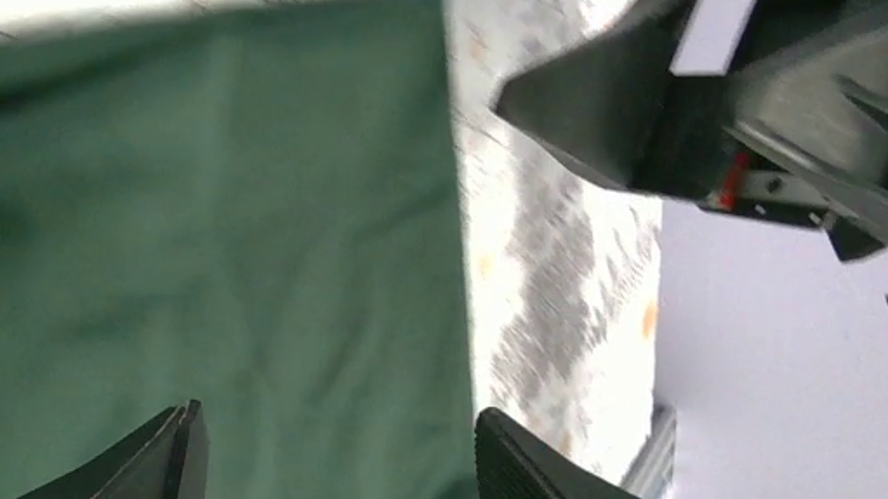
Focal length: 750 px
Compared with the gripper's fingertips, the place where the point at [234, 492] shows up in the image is lower.
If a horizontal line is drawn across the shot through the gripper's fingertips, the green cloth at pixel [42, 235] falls above it.
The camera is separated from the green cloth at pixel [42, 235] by 172 mm.
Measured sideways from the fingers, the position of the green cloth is 68 mm left.
